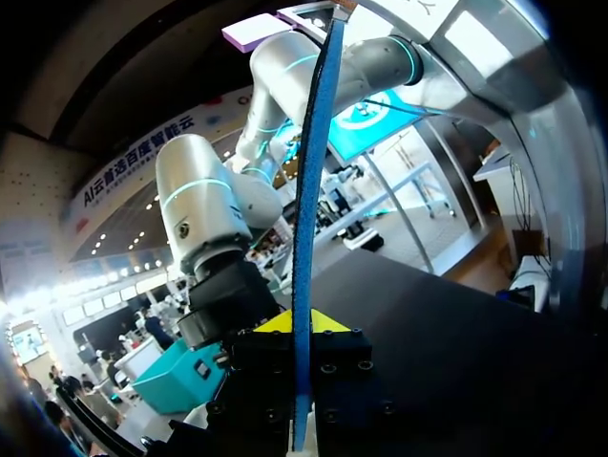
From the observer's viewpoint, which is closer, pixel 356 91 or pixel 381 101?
pixel 356 91

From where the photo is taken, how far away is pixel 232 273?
175 millimetres

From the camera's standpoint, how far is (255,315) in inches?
6.14

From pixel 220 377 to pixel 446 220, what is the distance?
2.720 m

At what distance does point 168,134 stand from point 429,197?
645.6cm

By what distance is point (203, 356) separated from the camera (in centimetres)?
47.0

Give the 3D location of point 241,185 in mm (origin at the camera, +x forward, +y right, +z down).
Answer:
(292, -94, -65)

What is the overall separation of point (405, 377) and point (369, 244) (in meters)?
2.941

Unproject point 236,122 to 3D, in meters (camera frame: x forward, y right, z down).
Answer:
(4.704, -1.817, -2.852)

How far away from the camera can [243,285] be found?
16.8 cm

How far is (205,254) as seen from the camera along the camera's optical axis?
0.186 metres

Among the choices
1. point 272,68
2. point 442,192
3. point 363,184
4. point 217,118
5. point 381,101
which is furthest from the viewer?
point 217,118

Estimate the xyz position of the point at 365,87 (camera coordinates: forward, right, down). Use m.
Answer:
(0.264, 0.101, -0.234)

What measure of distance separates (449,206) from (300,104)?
2.886 meters

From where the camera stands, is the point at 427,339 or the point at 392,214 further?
the point at 392,214

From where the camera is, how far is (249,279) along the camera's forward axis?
18.2 cm

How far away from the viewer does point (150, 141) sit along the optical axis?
4.190 meters

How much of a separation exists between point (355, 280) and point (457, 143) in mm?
1572

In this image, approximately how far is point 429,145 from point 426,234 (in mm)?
1225

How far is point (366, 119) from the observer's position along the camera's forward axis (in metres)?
1.310

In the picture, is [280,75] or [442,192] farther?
[442,192]

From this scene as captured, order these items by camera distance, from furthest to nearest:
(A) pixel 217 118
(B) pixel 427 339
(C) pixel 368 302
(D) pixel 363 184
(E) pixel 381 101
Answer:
1. (A) pixel 217 118
2. (D) pixel 363 184
3. (E) pixel 381 101
4. (C) pixel 368 302
5. (B) pixel 427 339

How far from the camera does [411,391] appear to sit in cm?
16.4
